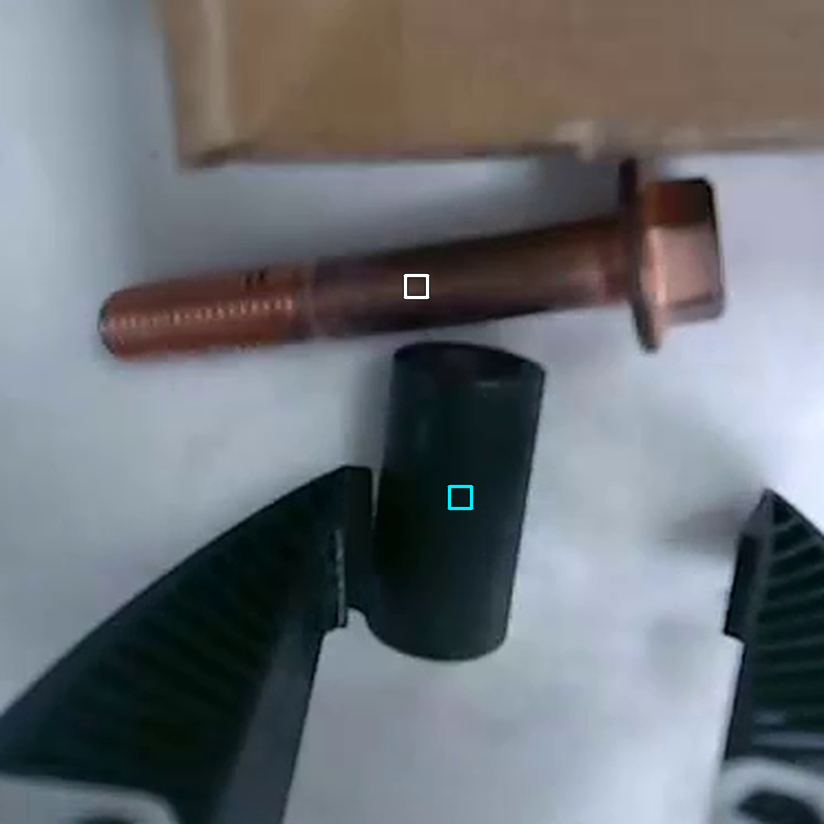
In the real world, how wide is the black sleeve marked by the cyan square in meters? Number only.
0.019
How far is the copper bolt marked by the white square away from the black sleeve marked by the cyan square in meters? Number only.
0.026
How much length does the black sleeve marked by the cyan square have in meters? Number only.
0.040
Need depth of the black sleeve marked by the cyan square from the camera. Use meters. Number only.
0.120
